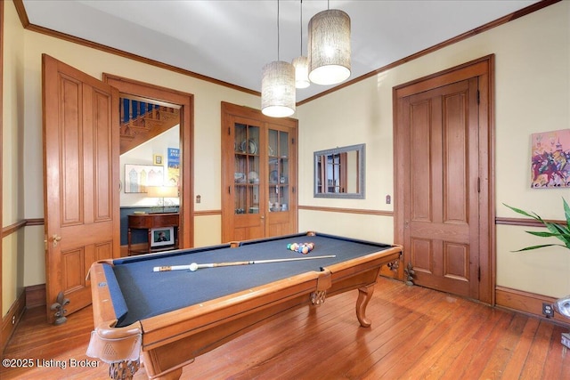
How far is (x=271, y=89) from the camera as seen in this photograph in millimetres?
1996

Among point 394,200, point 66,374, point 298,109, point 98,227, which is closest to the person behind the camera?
point 66,374

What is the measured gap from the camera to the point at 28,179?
2535 mm

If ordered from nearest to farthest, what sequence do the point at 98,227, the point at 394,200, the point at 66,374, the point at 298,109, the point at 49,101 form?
the point at 66,374 → the point at 49,101 → the point at 98,227 → the point at 394,200 → the point at 298,109

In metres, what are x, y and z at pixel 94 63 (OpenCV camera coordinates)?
(-2.13, -1.42, 2.92)

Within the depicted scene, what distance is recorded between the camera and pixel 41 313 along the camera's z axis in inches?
96.0

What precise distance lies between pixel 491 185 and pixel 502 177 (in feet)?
0.39

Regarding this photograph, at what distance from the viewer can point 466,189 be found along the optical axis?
277cm

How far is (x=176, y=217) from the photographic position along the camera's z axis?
5.04m

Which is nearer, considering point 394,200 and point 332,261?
point 332,261

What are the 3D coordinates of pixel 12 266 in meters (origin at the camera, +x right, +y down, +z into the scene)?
(-2.33, 0.65, 2.23)

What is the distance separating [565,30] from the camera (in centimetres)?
220

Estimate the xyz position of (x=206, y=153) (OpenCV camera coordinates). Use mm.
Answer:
(-1141, -529, 3775)

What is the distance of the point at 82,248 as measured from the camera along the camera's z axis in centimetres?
254

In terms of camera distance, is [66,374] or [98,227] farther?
[98,227]

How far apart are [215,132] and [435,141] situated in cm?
291

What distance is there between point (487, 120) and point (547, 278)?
5.05ft

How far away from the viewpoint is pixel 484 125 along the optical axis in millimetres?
2627

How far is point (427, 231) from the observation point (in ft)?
10.1

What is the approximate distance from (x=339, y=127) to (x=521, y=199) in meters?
2.37

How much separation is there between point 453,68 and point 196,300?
3337 millimetres

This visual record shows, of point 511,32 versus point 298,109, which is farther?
point 298,109

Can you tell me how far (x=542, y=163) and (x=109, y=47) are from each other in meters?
4.55
